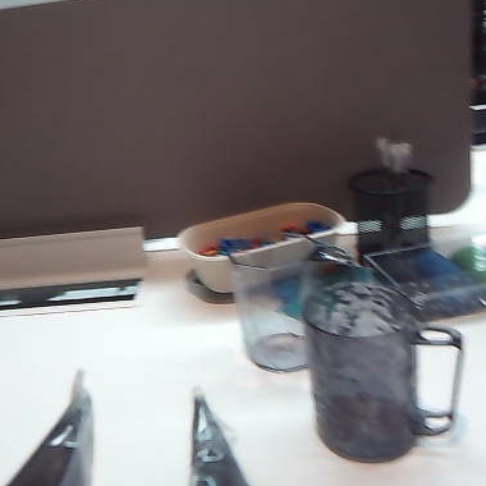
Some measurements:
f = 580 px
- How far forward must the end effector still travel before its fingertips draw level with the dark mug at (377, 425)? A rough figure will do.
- Roughly 19 cm ahead of the tips.
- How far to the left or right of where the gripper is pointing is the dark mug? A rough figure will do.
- Maybe 13 cm to the right.
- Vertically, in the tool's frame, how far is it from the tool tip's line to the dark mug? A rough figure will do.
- Jog 26 cm down.
